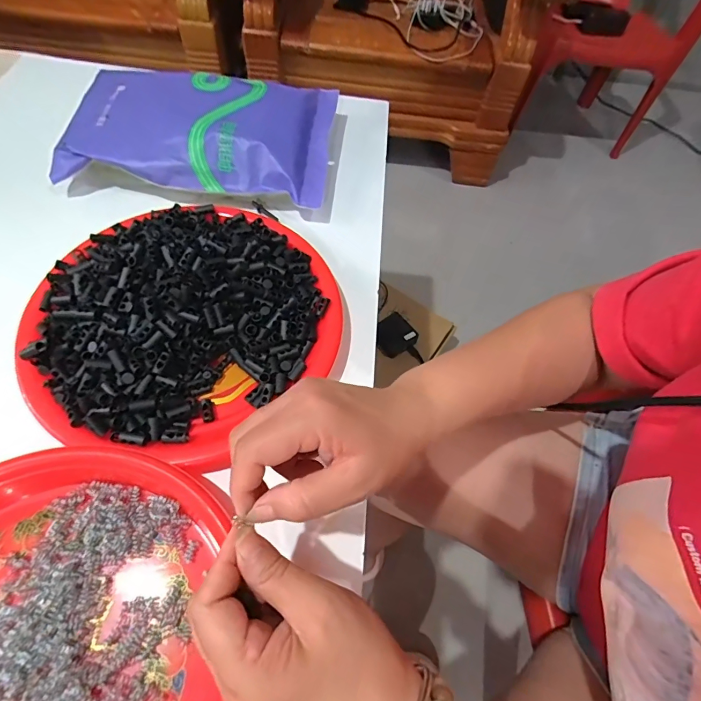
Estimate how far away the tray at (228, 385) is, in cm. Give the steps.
Edge pixels: (15, 339), (343, 339)
True span ≈ 28.1 cm
Span in pixels = 343 − 15 = 328 px
Focal length ≈ 410 px
Distance = focal length × true span ÷ span in pixels = 410 × 28.1 ÷ 328 = 35.1 cm
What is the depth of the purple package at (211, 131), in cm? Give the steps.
Edge pixels: (64, 131), (329, 157)
True span ≈ 31.4 cm
Span in pixels = √((329 − 64)² + (157 − 131)²) = 266 px
Distance = focal length × true span ÷ span in pixels = 410 × 31.4 ÷ 266 = 48.4 cm
